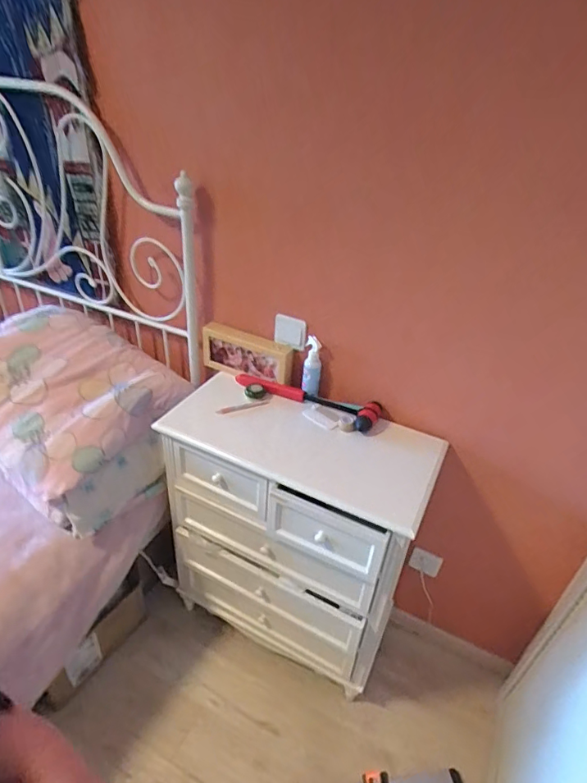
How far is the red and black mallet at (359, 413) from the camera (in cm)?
120.9
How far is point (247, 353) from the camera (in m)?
1.253
